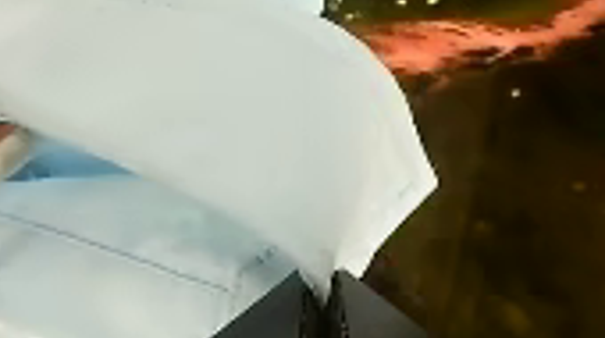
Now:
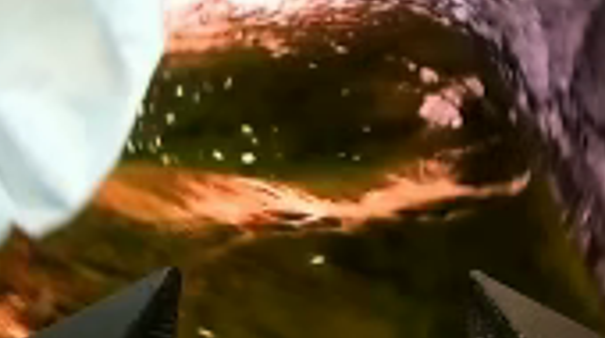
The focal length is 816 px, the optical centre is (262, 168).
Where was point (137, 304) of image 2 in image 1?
on the gripper
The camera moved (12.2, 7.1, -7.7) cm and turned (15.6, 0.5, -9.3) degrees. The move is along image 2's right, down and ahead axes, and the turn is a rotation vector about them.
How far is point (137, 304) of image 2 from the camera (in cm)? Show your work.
Match in image 1: it moves with the camera, so can't triangulate
Estimated depth: about 14.4 cm
